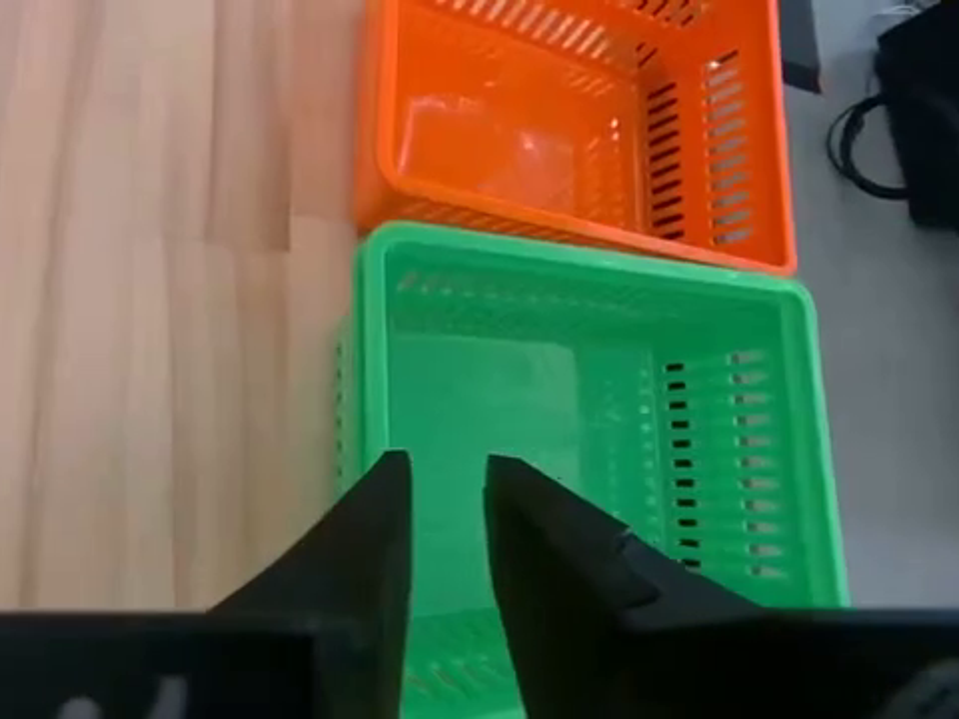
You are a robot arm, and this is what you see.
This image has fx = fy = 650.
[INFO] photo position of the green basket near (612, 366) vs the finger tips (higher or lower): higher
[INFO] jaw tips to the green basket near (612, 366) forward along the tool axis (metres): 0.137
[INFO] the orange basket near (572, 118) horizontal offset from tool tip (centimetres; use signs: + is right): 6.2
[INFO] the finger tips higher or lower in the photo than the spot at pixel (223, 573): higher
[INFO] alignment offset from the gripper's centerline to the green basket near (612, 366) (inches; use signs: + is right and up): (2.9, -1.3)
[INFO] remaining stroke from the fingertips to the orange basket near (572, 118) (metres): 0.187
